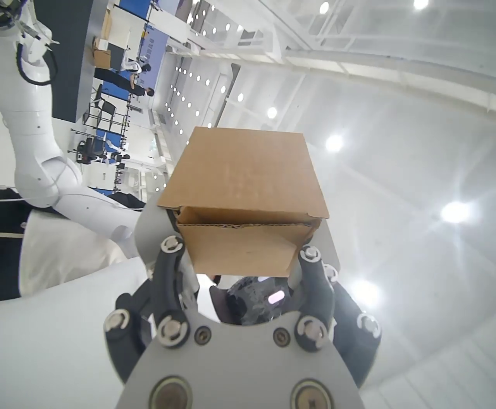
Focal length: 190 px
(1) Not the length, the width: how wide is the small brown corrugated cardboard carton at (245,196)?
Solution: 8.5 centimetres
